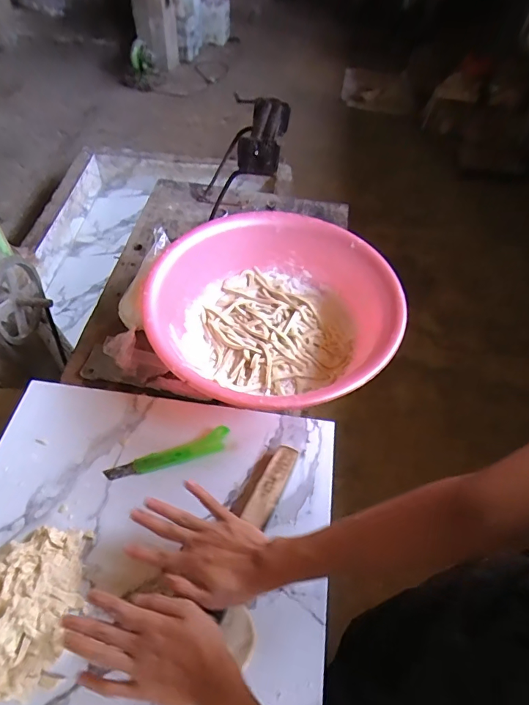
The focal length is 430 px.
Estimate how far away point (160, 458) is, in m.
0.63
